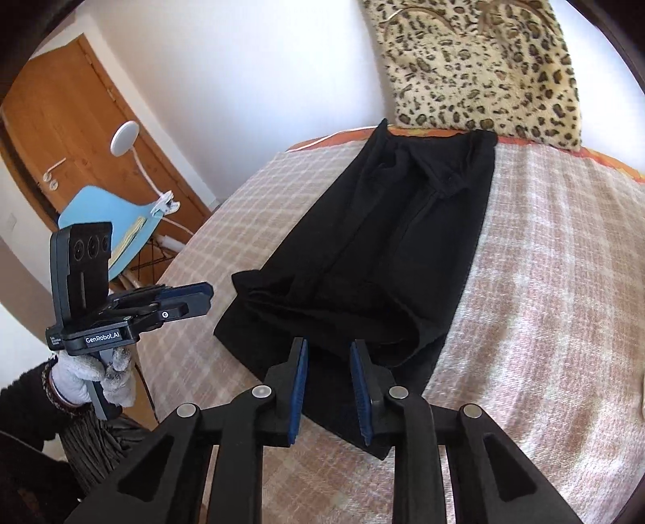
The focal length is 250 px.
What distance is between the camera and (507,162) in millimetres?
236

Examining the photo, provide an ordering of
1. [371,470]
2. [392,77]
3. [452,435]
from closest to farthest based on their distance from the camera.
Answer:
[452,435], [371,470], [392,77]

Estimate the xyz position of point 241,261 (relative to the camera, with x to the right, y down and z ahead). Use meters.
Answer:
(-0.116, -0.023, 0.333)

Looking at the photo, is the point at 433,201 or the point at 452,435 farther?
the point at 433,201

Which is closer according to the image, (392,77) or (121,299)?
(121,299)

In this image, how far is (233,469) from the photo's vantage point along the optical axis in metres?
0.043

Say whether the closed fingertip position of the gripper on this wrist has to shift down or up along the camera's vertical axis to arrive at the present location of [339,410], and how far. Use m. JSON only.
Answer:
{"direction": "down", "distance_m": 0.051}

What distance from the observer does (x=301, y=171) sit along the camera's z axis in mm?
453

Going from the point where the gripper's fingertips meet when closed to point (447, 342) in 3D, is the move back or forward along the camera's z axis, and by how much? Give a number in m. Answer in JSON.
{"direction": "forward", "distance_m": 0.024}

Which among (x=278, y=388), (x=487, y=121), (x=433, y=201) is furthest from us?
(x=487, y=121)

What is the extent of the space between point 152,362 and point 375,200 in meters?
0.372

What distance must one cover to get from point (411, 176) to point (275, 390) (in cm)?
26.2

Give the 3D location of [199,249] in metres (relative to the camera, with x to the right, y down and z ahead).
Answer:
(-0.245, -0.056, 0.443)

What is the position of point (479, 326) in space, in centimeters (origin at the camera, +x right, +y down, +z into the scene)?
(10.9, 3.4, 14.9)

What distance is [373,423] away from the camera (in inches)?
2.61

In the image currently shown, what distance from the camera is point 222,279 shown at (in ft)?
1.069

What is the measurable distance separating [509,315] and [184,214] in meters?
1.771

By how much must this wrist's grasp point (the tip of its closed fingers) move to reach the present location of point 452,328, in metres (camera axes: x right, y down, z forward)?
(0.089, -0.001, 0.029)

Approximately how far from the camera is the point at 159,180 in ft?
4.143

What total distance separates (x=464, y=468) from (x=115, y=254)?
1.029 meters

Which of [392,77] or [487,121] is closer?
[487,121]

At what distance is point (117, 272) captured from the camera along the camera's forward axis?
60.0cm

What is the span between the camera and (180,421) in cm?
5.8

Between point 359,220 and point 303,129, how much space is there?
24.67 inches

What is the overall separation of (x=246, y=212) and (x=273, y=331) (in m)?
0.301

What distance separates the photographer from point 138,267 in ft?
2.525

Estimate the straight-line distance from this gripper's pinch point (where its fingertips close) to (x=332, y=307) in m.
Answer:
0.071
